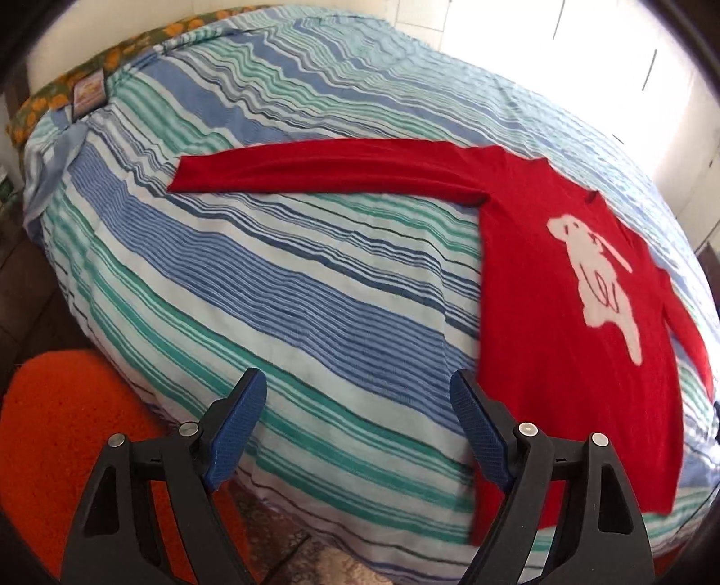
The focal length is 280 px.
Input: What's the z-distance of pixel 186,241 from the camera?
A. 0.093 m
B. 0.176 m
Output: B
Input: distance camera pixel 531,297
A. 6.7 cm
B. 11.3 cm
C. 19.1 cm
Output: C
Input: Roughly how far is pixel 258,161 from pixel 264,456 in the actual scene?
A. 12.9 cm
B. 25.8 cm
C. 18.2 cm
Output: B
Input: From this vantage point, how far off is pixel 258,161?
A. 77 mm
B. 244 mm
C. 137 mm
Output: B
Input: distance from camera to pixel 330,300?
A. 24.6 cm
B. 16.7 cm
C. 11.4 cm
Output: B
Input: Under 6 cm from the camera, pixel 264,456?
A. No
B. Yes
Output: A
